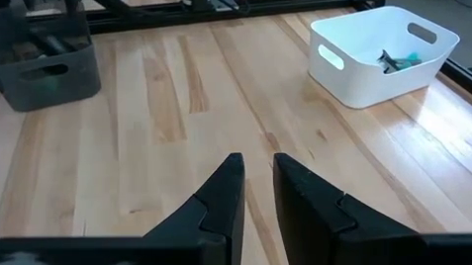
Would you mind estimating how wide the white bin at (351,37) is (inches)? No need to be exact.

9 inches, roughly.

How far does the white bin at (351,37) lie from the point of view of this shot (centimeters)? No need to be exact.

55 centimeters from the camera.

